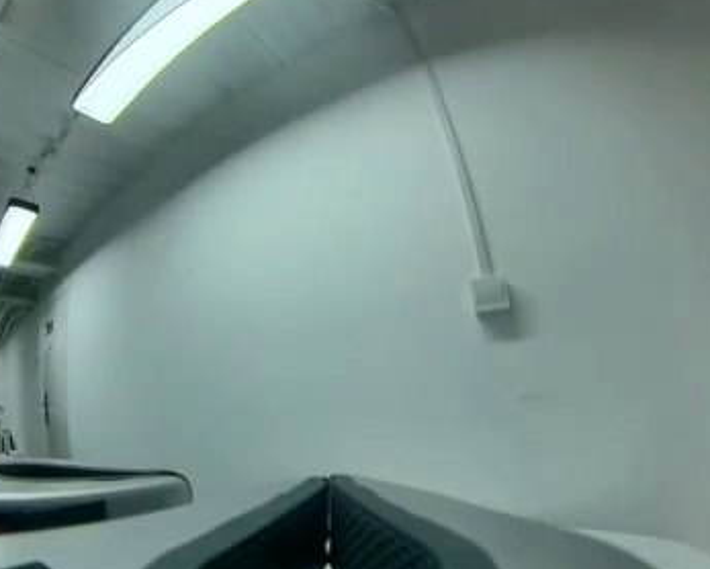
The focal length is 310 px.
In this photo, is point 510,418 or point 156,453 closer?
point 510,418

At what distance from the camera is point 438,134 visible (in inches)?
33.67

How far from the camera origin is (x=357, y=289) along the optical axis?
87.1 cm

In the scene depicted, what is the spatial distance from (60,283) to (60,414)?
3.632 feet

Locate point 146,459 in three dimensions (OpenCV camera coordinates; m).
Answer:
(-0.996, 0.820, 1.139)

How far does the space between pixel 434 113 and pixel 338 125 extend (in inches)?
12.72

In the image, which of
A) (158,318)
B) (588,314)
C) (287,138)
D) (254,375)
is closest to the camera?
(588,314)

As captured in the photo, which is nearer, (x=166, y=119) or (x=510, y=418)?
(x=510, y=418)

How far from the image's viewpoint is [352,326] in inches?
33.64

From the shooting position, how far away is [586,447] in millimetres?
559

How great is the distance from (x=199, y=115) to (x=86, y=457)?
223.1 cm

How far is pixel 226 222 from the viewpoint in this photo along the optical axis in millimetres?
1145

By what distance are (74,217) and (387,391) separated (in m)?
2.61

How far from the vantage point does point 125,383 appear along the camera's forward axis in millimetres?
1289

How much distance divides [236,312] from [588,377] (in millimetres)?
1060

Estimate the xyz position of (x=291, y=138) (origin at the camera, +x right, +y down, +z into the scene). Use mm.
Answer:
(-228, -546, 1086)

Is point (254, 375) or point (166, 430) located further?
point (166, 430)

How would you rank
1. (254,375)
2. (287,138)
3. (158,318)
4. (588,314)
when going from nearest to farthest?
(588,314)
(254,375)
(287,138)
(158,318)

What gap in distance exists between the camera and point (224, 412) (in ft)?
3.24

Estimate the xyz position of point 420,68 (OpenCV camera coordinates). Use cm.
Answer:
(22.1, -71.5, 92.1)

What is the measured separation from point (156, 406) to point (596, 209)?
172.0 cm

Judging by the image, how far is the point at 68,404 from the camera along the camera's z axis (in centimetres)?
162.7

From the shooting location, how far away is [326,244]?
93.8 cm
